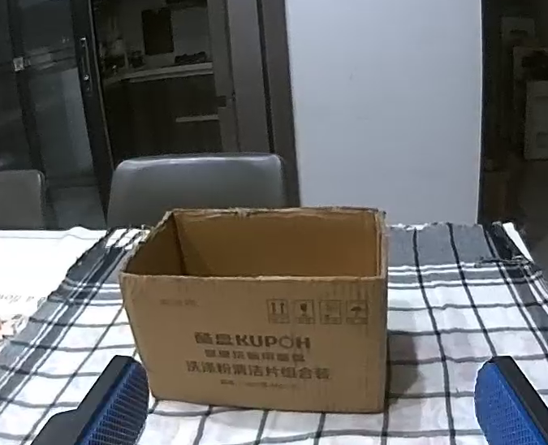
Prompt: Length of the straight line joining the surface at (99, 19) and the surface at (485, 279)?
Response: 4023 mm.

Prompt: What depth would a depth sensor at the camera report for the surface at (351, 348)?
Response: 410 mm.

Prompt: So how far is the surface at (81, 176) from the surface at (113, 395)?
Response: 1998 mm.

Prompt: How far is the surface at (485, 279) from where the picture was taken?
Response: 636 mm.

